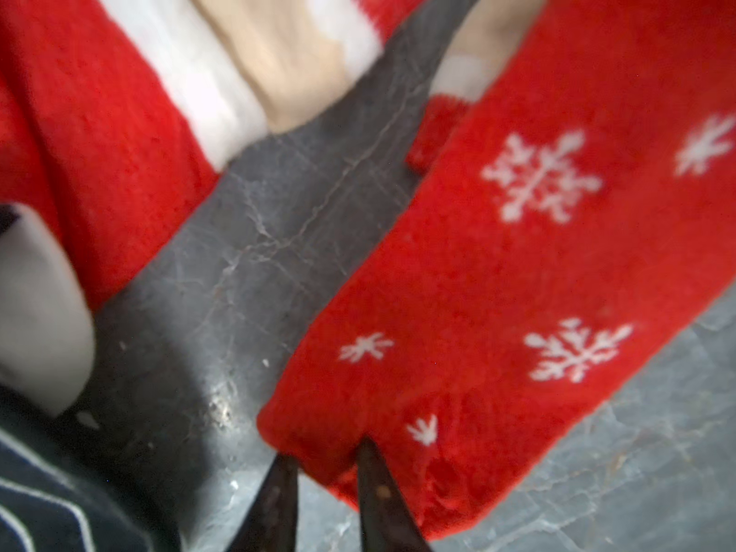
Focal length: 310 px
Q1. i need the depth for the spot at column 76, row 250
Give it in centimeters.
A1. Approximately 6.5 centimeters.

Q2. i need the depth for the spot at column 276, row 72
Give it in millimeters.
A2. It's roughly 60 millimeters from the lens.

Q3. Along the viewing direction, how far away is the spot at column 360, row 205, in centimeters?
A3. About 8.0 centimeters from the camera.

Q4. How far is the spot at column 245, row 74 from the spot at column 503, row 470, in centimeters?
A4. Roughly 11.5 centimeters.

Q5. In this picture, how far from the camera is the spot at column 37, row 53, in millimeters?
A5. Estimated at 53 millimeters.

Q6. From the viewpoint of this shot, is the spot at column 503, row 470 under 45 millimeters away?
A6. Nope.

